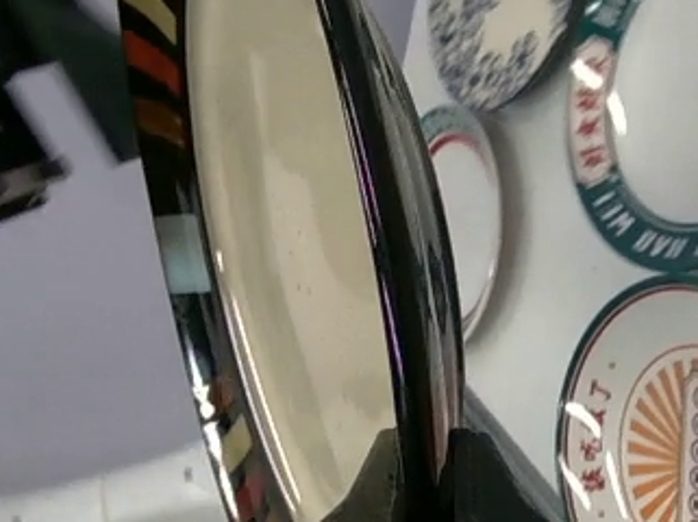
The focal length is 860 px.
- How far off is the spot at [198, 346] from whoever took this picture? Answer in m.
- about 0.294 m
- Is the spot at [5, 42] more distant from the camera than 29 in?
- no
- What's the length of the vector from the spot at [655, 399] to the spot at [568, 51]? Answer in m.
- about 0.235 m
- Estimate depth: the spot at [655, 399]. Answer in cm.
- about 45.3 cm
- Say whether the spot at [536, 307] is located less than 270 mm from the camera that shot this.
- no
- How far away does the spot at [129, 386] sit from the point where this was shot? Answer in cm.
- about 90.7 cm
